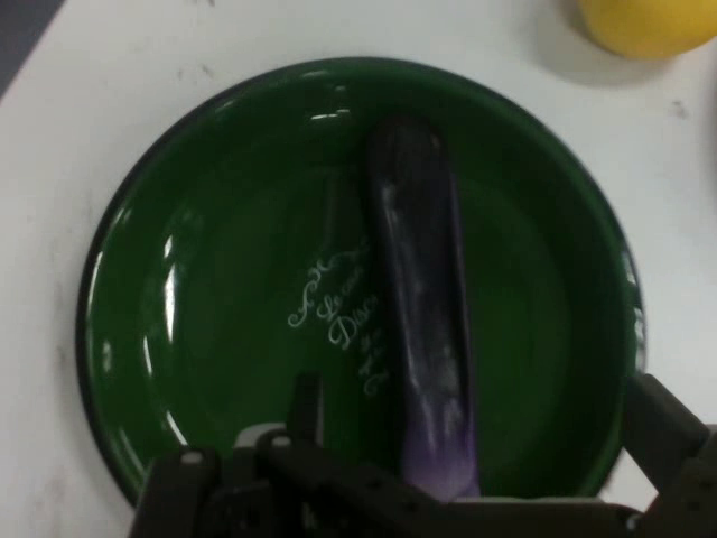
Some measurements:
Q1. Quick one: depth of the green plate seen at column 203, row 281? [centimetres] Digits only.
A1. 30.2

Q2. For this image, determine the depth of the eggplant seen at column 420, row 290. [centimetres] Digits only.
A2. 27.1

Q3. I'm checking: point column 335, row 129 further than 10 centimetres from the camera?
A3. yep

